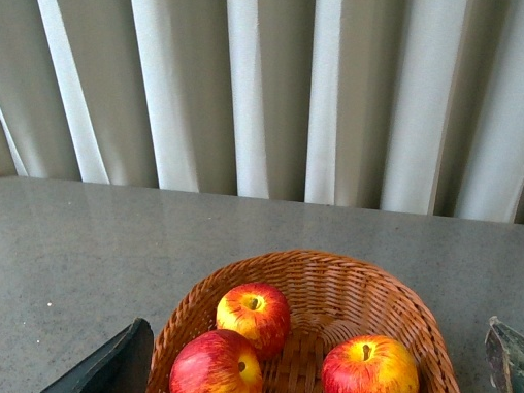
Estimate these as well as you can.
Operator: Is the separation between the basket located at <341, 297> and the tool tip below 0.2 m? Reply YES or NO.
Robot: NO
Operator: Do I correct left or right to get aligned with the apple located at <215, 381>?
Robot: Left!
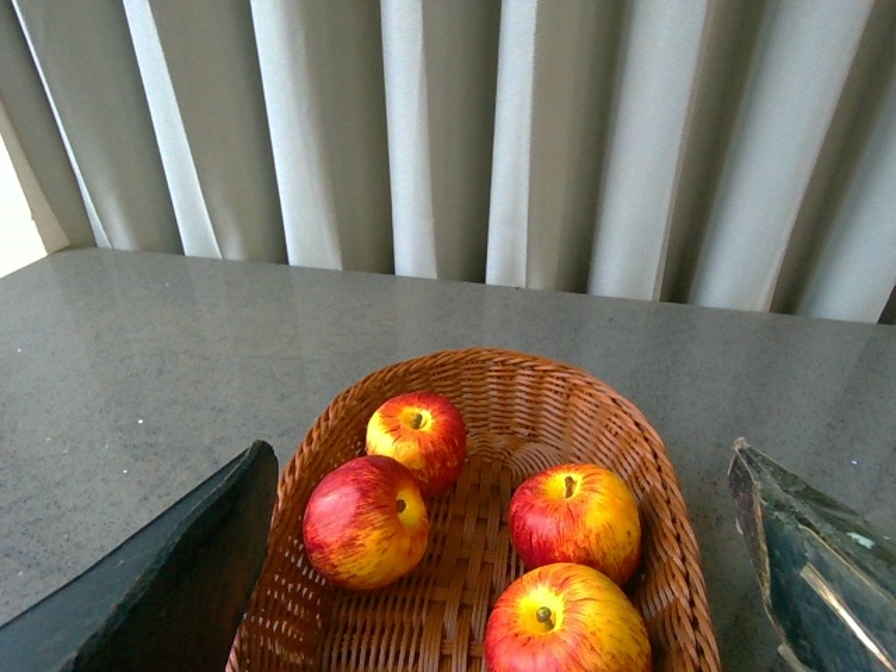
Operator: Is the separation between the basket located at <536, 413> and the tool tip below 0.2 m? Reply YES or NO.
Robot: NO
Operator: Do I correct left or right to get aligned with the apple located at <366, 524>?
Robot: Left!
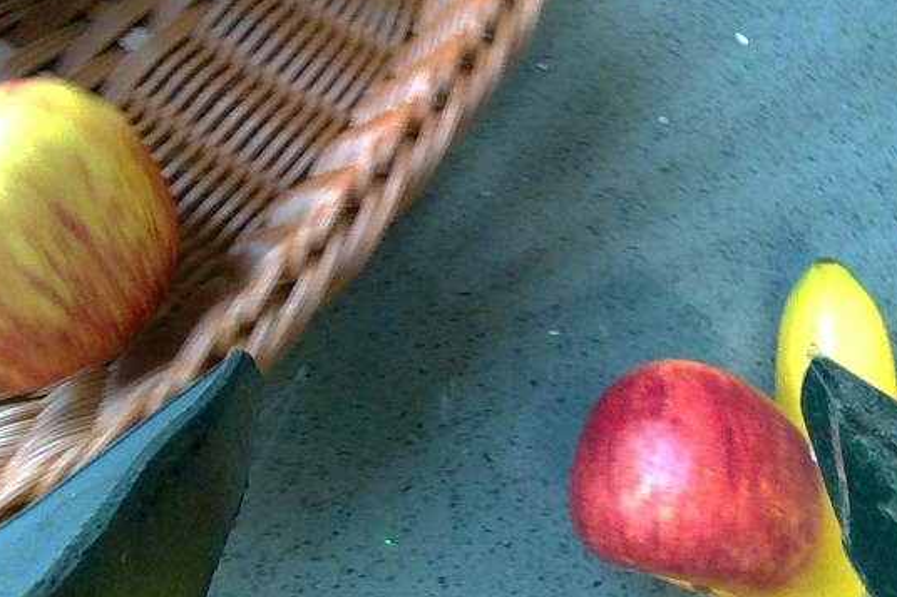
Operator: Is the separation between the basket located at <300, 12> and the tool tip below 0.08 m? Reply YES or NO.
Robot: NO
Operator: Do I correct left or right to get aligned with the apple located at <54, 221>?
Robot: Left!
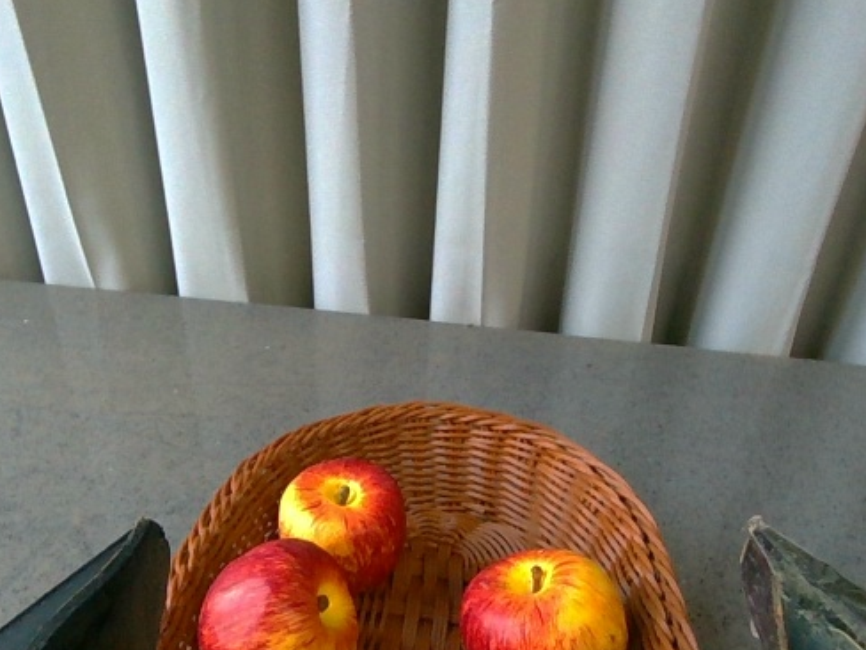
Operator: Is the separation between the apple located at <275, 640> and the tool tip below 0.09 m? Reply YES or NO.
Robot: NO
Operator: Do I correct left or right to get aligned with the basket located at <494, 483>?
Robot: Right!
